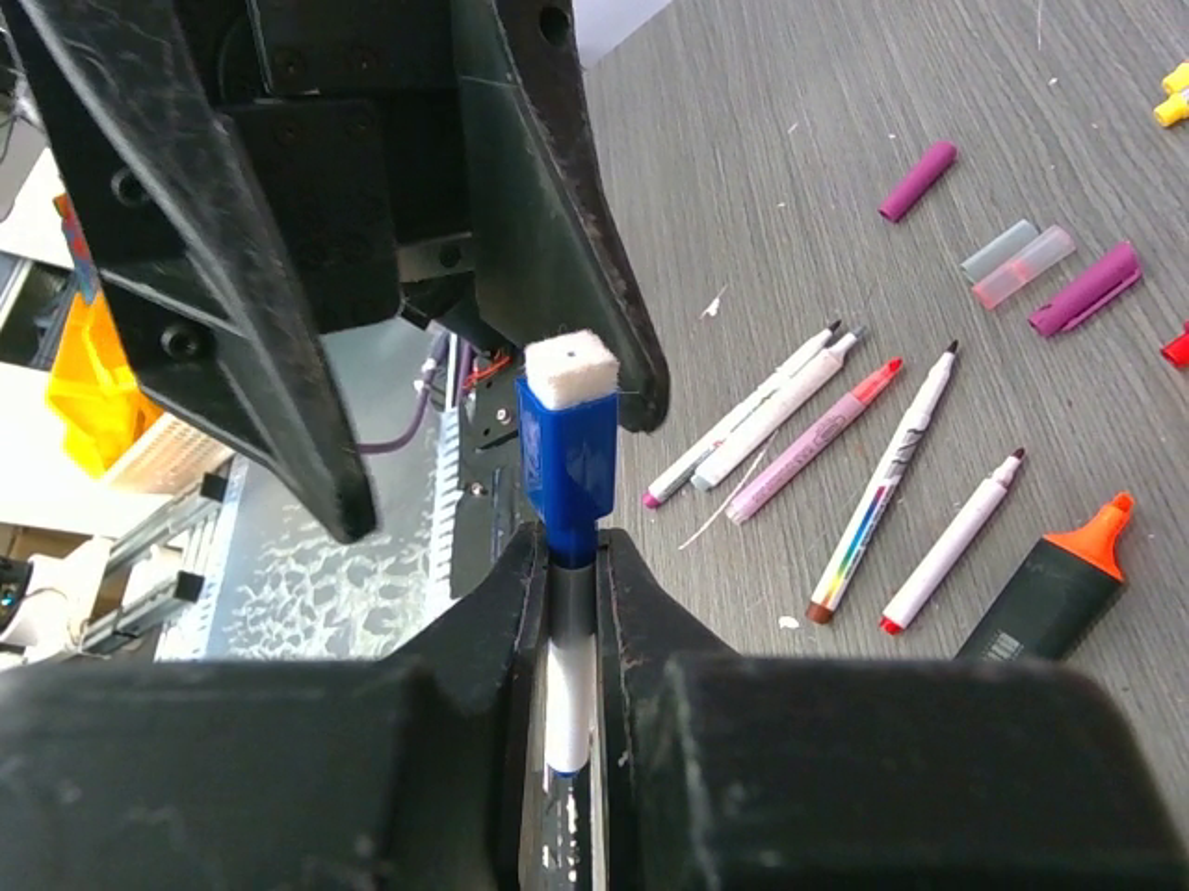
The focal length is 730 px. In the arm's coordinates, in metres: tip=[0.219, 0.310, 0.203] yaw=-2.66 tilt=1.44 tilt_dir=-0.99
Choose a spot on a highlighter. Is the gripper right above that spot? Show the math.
Highlighter: at (1067, 580)
Where the gripper would land: (885, 701)
Error right in the picture: about 0.073 m
Error up in the picture: about 0.026 m
Picture right, in the arm's axes = (cos(yaw), sin(yaw)) = (cos(-2.66), sin(-2.66)) = (-0.886, -0.463)
Picture up, in the arm's axes = (-sin(yaw), cos(yaw)) = (0.463, -0.886)
Move = error right * picture right + error up * picture up = 0.073 * (-0.886, -0.463) + 0.026 * (0.463, -0.886) = (-0.053, -0.057) m
Target = tip + move = (0.219, 0.310) + (-0.053, -0.057) = (0.166, 0.253) m
Distance to move = sqrt((-0.053)^2 + (-0.057)^2) = 0.078 m
Lined up (within 0.02 m)? 0.078 >= 0.02, so no
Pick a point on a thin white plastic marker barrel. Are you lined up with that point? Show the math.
Thin white plastic marker barrel: at (823, 366)
Where the gripper would land: (885, 701)
Error right in the picture: about 0.007 m, after correcting for the viewing angle (in raw pixels, the point is left of the landing spot)
Error up in the picture: about 0.152 m
Picture right, in the arm's axes = (cos(yaw), sin(yaw)) = (cos(-2.66), sin(-2.66)) = (-0.886, -0.463)
Picture up, in the arm's axes = (-sin(yaw), cos(yaw)) = (0.463, -0.886)
Move = error right * picture right + error up * picture up = 0.007 * (-0.886, -0.463) + 0.152 * (0.463, -0.886) = (0.064, -0.138) m
Target = tip + move = (0.219, 0.310) + (0.064, -0.138) = (0.283, 0.172) m
Distance to move = sqrt(0.064^2 + (-0.138)^2) = 0.152 m
Lined up (within 0.02 m)? 0.152 >= 0.02, so no
